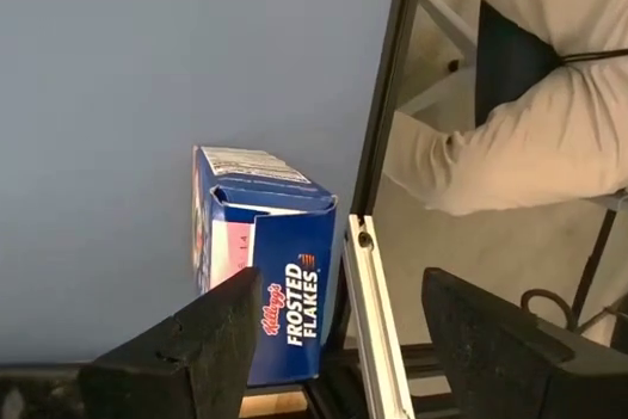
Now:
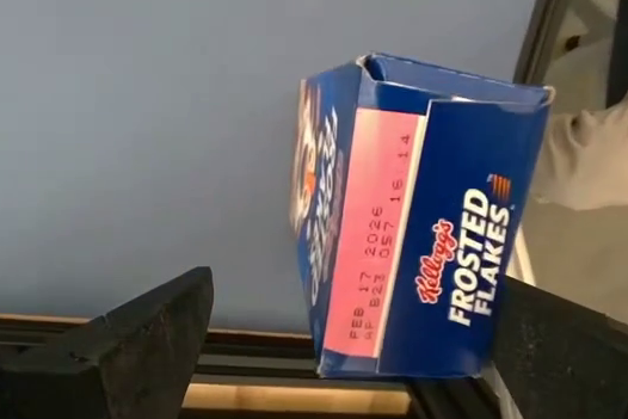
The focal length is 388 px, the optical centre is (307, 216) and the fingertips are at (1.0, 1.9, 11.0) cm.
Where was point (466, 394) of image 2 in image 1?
[343, 387]
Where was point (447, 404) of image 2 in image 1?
[329, 396]
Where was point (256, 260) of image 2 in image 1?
[166, 296]
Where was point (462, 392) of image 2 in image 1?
[341, 385]
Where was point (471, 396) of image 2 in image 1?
[347, 388]
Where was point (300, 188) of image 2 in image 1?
[195, 241]
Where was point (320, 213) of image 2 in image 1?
[204, 271]
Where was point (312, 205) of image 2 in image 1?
[200, 262]
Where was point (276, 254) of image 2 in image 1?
[183, 289]
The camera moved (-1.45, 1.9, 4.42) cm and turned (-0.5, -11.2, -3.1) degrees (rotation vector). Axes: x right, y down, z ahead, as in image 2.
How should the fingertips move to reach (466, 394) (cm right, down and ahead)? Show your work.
In image 1: (343, 387)
Lens distortion: small
Without the rotation = (343, 387) rotated by (0.5, 11.2, 3.1) degrees = (412, 393)
Shift in x = 412 - 466 = -54 px
Pixels from centre = 412 - 307 = 105 px
Depth = (focal length * move right - pixels from centre * move ahead) / shift = (388 * (-1.45) - 105 * 4.42) / (-54) = (-562.6 - 464.1) / (-54) = -1026.7 / (-54) = 19.0 cm
Right of the camera ~ 7.9 cm
Down from the camera ~ 8.9 cm
From the fingertips = (right, down, depth) - fingertips = (7.9, 8.9, 19.0) - (1.0, 1.9, 11.0) = (6.9, 7.0, 8.0) cm
Between the fingers? no
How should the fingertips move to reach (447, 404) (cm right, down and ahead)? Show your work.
In image 1: (329, 396)
Lens distortion: small
Without the rotation = (329, 396) rotated by (0.5, 11.2, 3.1) degrees = (397, 400)
Shift in x = 397 - 447 = -50 px
Pixels from centre = 397 - 307 = 90 px
Depth = (focal length * move right - pixels from centre * move ahead) / shift = (388 * (-1.45) - 90 * 4.42) / (-50) = (-562.6 - 397.8) / (-50) = -960.4 / (-50) = 19.2 cm
Right of the camera = (x - centre x) * depth / focal length = (447 - 307) * 19.2 / 388 = 6.9 cm
Down from the camera = (y - centre y) * depth / focal length = (404 - 216) * 19.2 / 388 = 9.3 cm
From the fingertips = (right, down, depth) - fingertips = (6.9, 9.3, 19.2) - (1.0, 1.9, 11.0) = (5.9, 7.4, 8.2) cm
Between the fingers? no
